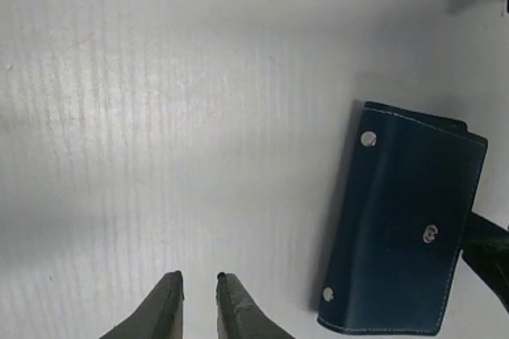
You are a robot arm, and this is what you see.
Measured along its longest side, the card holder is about 10 centimetres.
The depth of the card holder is 24 centimetres.
